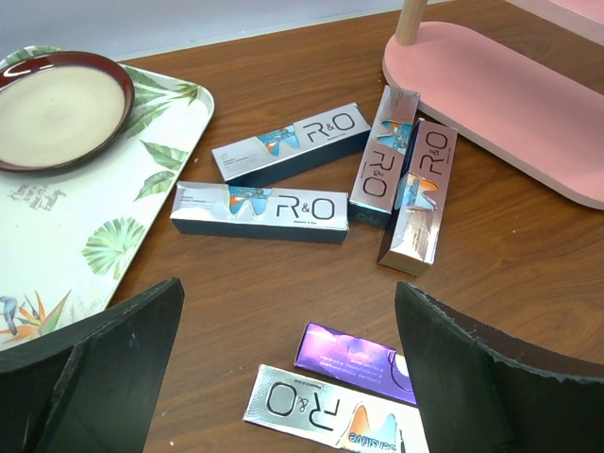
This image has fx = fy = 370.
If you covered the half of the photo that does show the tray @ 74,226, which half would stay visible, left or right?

right

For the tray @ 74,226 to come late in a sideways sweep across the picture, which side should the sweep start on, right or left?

right

